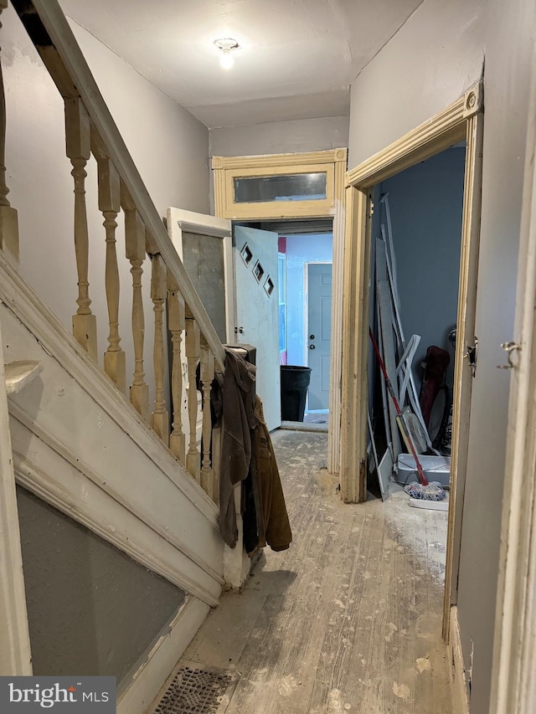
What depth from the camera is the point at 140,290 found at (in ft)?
4.86

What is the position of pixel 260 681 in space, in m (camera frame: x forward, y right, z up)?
(1.73, -0.03, -1.20)

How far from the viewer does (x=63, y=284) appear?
2.14m

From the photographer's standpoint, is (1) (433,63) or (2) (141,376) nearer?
(2) (141,376)

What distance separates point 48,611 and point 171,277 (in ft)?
3.39

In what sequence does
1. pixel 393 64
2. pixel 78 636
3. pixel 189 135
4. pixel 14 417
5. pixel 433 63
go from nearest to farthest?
pixel 14 417, pixel 78 636, pixel 433 63, pixel 393 64, pixel 189 135

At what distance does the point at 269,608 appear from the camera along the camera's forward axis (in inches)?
83.8

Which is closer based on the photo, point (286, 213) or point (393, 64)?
point (393, 64)

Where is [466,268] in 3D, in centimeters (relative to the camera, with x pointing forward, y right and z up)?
(171, 72, 32)

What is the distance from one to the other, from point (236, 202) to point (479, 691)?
338 centimetres

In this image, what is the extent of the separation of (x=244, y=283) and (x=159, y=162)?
1.28 metres

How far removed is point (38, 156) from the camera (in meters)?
2.00

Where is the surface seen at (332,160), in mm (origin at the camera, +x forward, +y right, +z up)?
(3459, 474, 1455)

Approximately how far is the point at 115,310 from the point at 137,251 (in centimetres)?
20

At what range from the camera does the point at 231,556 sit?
7.20ft

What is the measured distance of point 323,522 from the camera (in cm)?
289

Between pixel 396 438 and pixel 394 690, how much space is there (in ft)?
6.96

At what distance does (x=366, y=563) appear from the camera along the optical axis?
8.05 feet

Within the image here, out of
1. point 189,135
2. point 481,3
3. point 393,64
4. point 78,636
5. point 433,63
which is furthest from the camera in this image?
point 189,135

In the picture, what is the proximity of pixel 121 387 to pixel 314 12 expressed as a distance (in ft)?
6.31

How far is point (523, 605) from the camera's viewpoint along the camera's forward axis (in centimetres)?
76

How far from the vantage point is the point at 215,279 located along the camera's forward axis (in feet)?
11.9

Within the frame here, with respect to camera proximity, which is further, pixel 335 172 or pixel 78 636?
pixel 335 172
